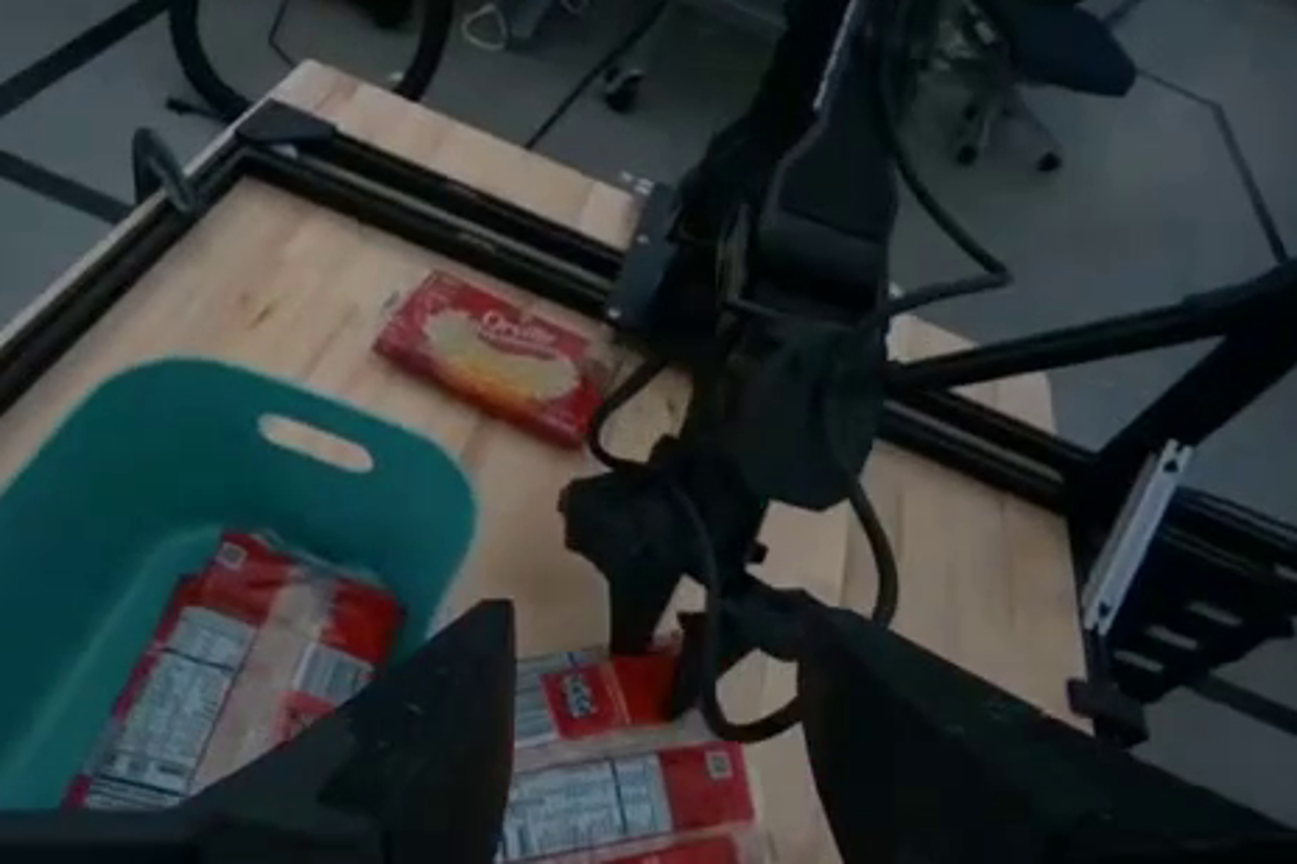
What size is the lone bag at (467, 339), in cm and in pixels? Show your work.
True span ≈ 16.2 cm
Endpoints: (394, 303), (596, 404)
Apparent span = √((596 - 394)² + (404 - 303)²) = 226 px
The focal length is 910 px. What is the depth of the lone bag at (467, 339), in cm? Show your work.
Distance from the camera = focal length × true span / apparent span = 910 × 16.2 / 226 = 65.2 cm
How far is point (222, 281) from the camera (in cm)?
63.4
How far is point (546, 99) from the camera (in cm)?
266.6
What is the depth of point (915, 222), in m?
2.888
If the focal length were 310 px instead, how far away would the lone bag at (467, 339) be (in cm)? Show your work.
Distance from the camera = focal length × true span / apparent span = 310 × 16.2 / 226 = 22.2 cm
